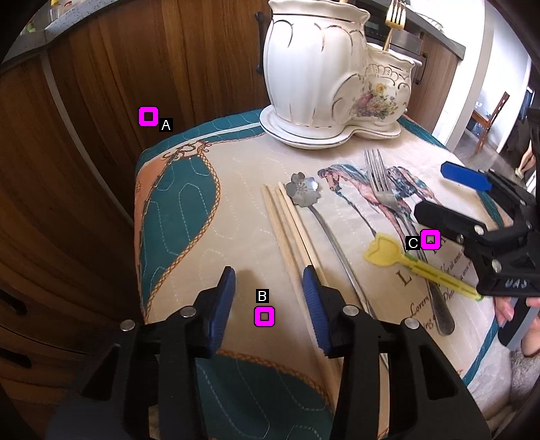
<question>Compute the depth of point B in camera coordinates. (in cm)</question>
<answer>11.3</answer>
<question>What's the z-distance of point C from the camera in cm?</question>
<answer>14.3</answer>
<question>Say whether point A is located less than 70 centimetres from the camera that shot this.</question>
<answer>Yes</answer>
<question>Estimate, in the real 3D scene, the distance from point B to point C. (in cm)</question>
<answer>15.4</answer>
